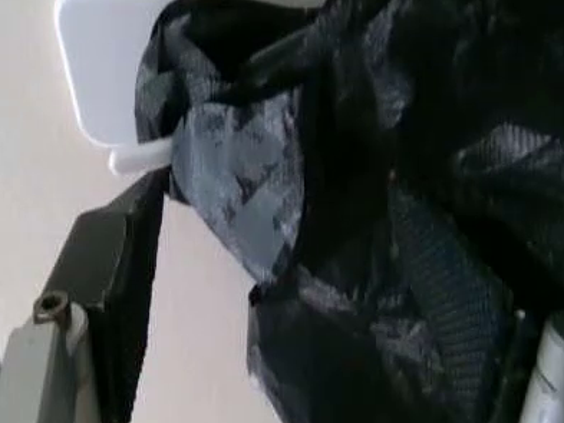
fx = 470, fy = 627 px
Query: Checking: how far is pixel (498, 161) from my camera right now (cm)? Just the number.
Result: 13.2
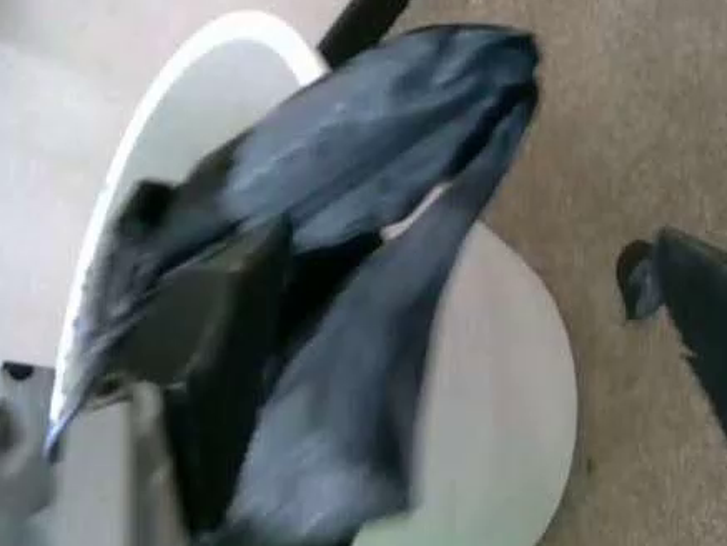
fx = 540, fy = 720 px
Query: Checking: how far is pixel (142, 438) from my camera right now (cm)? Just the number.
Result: 7.4
